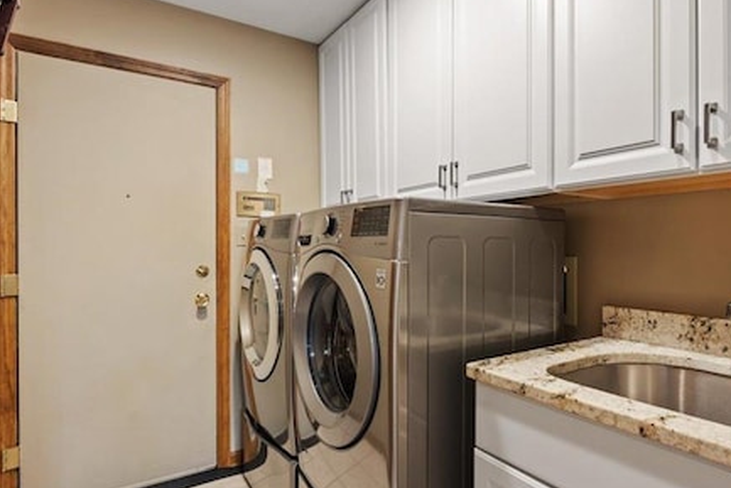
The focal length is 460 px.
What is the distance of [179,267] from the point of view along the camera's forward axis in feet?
8.09

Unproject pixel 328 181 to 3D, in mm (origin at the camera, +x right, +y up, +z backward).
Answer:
(-199, 355, -2666)

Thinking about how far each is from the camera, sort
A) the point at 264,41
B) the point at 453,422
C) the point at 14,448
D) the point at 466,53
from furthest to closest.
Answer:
the point at 264,41 > the point at 14,448 > the point at 466,53 > the point at 453,422

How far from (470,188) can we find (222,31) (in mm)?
1769

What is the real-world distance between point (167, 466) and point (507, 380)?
2084 mm

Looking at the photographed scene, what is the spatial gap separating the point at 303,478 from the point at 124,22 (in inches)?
89.0

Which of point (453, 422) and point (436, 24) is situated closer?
point (453, 422)

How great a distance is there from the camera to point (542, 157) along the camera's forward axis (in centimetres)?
136

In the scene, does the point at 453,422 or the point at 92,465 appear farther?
the point at 92,465

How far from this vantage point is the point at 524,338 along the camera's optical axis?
1459 mm

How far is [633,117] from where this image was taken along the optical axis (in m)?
1.12

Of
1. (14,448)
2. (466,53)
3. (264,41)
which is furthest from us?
(264,41)

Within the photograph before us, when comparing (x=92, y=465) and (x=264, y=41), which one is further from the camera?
(x=264, y=41)

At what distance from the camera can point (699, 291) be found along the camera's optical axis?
1309 millimetres

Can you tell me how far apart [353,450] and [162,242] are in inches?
62.7

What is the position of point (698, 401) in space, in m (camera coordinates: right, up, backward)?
(0.93, -0.44, -1.20)

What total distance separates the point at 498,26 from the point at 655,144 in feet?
2.23

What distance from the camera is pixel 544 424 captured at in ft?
3.25

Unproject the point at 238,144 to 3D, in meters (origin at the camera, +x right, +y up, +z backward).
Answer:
(-0.68, 0.55, -2.62)

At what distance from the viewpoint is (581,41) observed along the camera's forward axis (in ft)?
4.07

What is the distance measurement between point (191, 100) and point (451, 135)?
1.50m

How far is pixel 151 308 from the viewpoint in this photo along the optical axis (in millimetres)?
2404

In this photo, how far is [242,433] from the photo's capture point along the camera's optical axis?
2.54 metres
